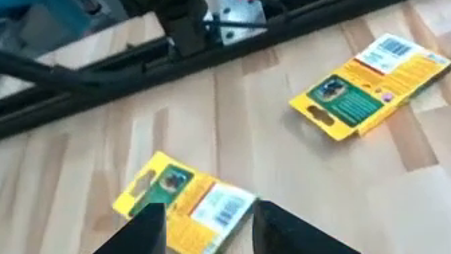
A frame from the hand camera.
How far ahead of your fingertips is the packet @ (184, 207), counting only the way the gripper faces in inches? -> 9.2 inches
